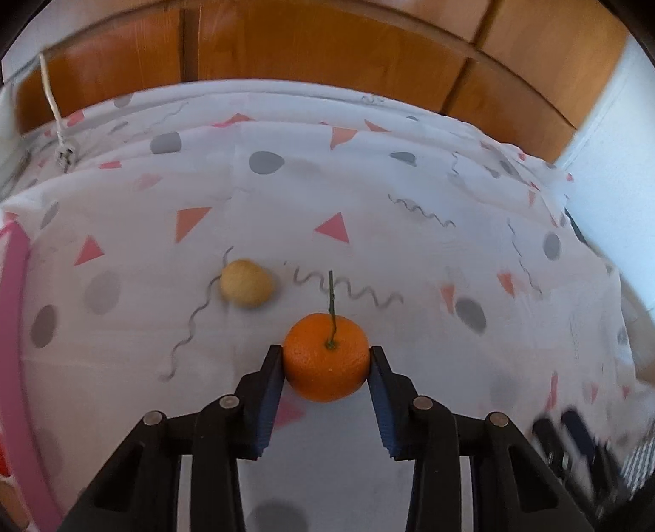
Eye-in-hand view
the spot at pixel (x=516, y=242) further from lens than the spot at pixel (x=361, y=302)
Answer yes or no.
Yes
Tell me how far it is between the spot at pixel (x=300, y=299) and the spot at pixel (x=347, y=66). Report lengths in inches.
12.5
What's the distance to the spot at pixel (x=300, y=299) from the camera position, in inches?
5.9
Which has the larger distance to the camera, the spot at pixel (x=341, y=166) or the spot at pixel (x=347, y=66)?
spot at pixel (x=347, y=66)
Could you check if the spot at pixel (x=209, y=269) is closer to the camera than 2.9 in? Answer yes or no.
No
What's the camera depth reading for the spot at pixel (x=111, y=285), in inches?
4.8
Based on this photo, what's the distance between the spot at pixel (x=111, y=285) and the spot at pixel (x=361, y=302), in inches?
6.3
